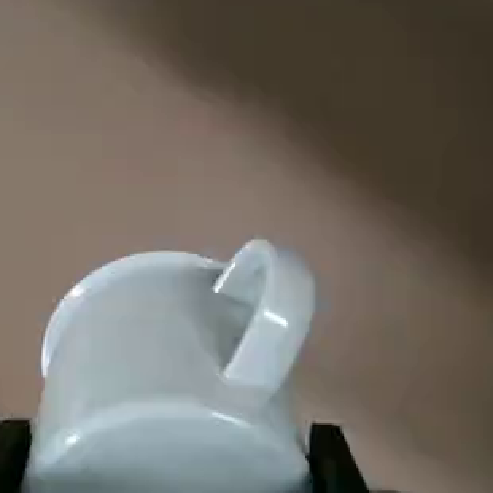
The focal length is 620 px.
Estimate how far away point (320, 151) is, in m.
0.453
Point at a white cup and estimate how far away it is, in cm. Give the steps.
Location: (166, 490)
Edge pixels: (36, 426), (294, 430)
Apparent span = sqrt((294 - 36)^2 + (430 - 426)^2) = 258 px
Real span ≈ 5.7 cm
Distance from the camera = focal length * real span / apparent span = 620 * 5.7 / 258 = 13.7 cm
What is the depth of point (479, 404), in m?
0.506
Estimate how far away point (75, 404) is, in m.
0.134
